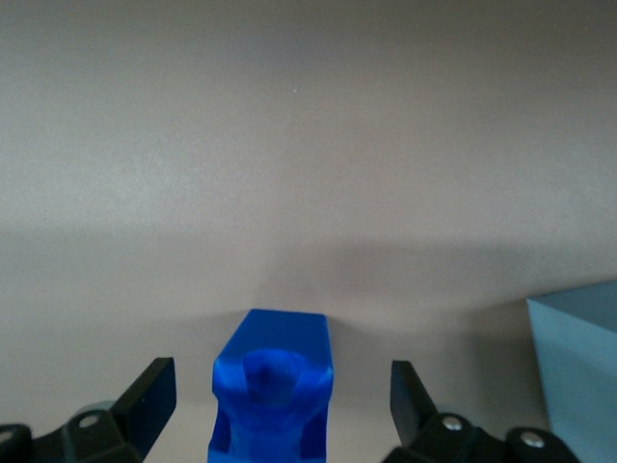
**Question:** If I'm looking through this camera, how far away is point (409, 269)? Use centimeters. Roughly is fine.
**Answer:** 21

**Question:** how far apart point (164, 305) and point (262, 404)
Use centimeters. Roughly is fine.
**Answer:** 11

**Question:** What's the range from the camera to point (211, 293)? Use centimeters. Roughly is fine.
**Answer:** 22

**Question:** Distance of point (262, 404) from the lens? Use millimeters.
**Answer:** 132

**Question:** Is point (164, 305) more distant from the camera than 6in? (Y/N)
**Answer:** Y

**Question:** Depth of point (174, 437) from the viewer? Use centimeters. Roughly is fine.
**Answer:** 22

